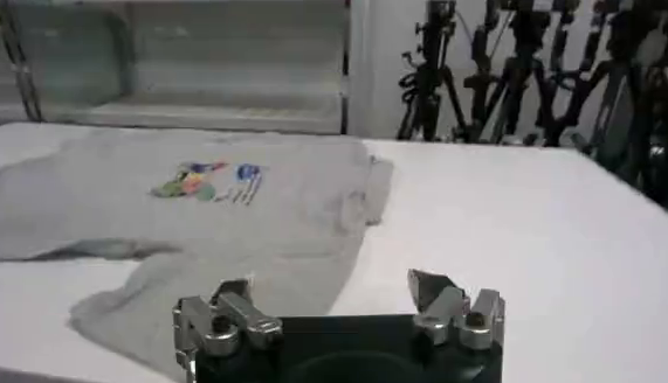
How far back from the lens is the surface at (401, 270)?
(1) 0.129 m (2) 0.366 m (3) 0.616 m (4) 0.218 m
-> (2) 0.366 m
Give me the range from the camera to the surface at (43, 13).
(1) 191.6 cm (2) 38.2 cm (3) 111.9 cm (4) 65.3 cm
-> (3) 111.9 cm
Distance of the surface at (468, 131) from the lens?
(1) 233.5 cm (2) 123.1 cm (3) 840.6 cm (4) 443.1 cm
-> (2) 123.1 cm
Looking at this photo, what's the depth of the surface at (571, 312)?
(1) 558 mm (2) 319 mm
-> (2) 319 mm
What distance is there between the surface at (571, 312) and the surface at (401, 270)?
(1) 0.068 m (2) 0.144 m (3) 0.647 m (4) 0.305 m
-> (2) 0.144 m
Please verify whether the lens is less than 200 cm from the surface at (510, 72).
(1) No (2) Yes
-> (2) Yes
